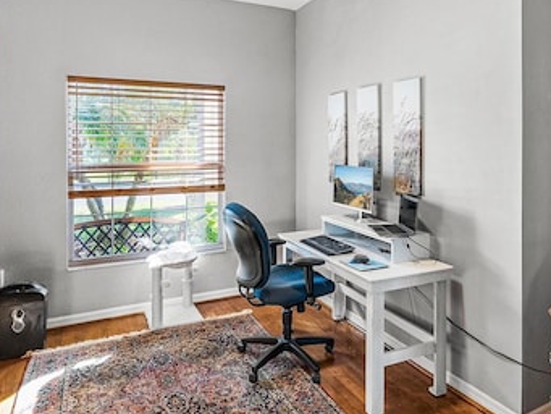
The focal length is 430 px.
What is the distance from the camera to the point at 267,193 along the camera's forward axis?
4142mm

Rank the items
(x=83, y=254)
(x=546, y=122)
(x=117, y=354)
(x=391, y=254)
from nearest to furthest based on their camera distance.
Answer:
1. (x=546, y=122)
2. (x=391, y=254)
3. (x=117, y=354)
4. (x=83, y=254)

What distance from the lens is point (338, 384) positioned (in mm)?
2675

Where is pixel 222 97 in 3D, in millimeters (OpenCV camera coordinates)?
(-474, -1012, 3862)

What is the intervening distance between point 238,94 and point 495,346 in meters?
2.80

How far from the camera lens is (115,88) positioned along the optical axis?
349 centimetres

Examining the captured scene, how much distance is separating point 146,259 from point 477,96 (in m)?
2.83

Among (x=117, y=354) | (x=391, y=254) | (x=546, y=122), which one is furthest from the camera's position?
(x=117, y=354)

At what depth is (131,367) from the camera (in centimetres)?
288

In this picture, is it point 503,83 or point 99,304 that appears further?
point 99,304

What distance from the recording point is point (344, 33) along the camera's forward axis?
332 centimetres

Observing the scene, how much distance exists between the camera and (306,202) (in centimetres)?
409

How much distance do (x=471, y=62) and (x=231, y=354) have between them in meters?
2.32

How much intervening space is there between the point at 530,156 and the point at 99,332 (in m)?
3.13

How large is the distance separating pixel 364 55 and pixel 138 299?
2.68m

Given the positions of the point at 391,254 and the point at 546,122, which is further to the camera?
the point at 391,254

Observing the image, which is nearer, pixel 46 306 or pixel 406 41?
pixel 406 41

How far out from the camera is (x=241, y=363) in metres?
2.91

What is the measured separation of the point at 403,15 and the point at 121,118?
234 centimetres

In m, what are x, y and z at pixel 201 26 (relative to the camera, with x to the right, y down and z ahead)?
(-0.65, -1.60, 3.67)

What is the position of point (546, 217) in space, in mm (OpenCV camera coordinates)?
(1342, 39, 2100)

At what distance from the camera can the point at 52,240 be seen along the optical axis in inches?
137

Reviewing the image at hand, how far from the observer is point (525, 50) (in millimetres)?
1941
